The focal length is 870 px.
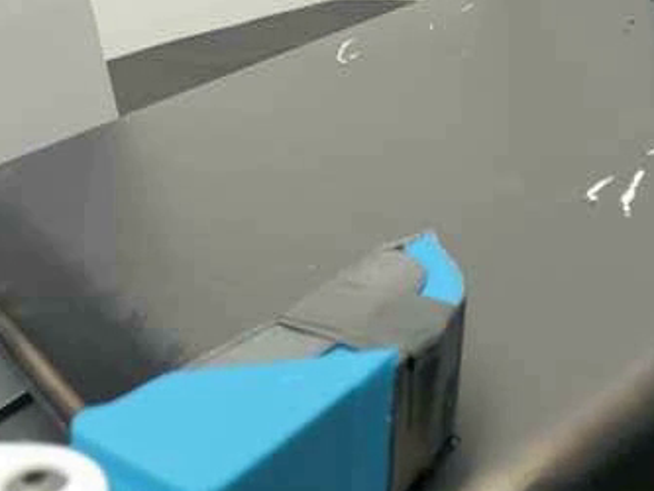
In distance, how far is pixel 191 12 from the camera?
116.6 cm

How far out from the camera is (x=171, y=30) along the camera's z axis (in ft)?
3.80

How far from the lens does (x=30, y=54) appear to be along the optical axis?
1.206 feet

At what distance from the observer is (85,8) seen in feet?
1.25

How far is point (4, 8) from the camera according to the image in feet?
1.17
